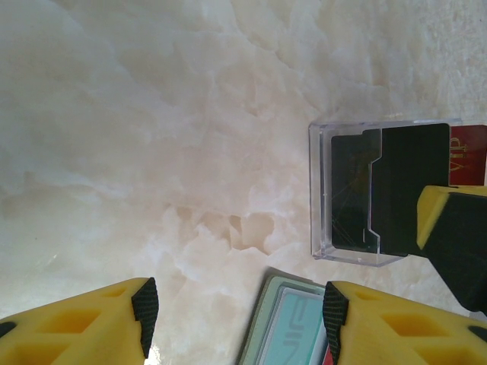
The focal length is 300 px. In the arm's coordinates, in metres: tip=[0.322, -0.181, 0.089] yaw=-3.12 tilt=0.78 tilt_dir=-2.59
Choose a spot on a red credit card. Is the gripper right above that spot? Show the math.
Red credit card: at (469, 138)
Spot straight below the gripper: (143, 241)
Error right in the picture ≈ 0.228 m
Error up in the picture ≈ 0.058 m
Picture right, in the arm's axes = (cos(yaw), sin(yaw)) = (cos(-3.12), sin(-3.12)) = (-1.000, -0.022)
Picture up, in the arm's axes = (-sin(yaw), cos(yaw)) = (0.022, -1.000)
Move = error right × picture right + error up × picture up = 0.228 × (-1.000, -0.022) + 0.058 × (0.022, -1.000) = (-0.227, -0.063) m
Target = tip + move = (0.322, -0.181) + (-0.227, -0.063) = (0.095, -0.244) m
Length of the move = √((-0.227)² + (-0.063)²) = 0.236 m
Lined up (within 0.02 m)? 0.236 ≥ 0.02, so no
